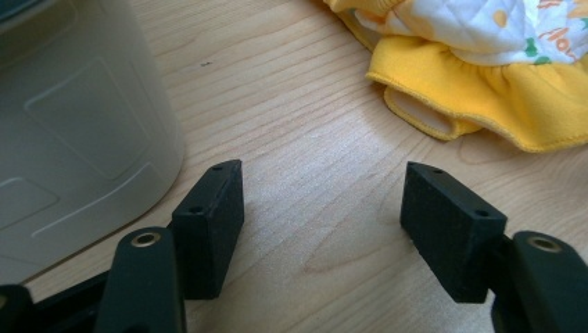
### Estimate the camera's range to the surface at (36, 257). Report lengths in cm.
It's roughly 9.1 cm from the lens.

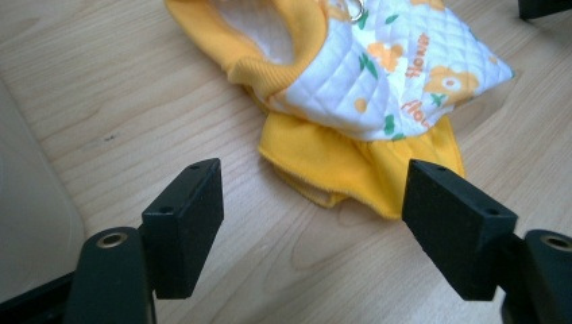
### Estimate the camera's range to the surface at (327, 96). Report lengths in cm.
It's roughly 12.5 cm from the lens.

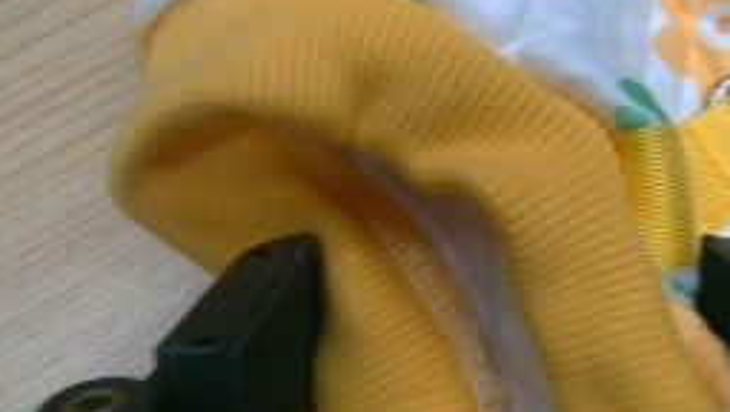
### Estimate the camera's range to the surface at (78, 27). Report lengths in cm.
It's roughly 13.4 cm from the lens.

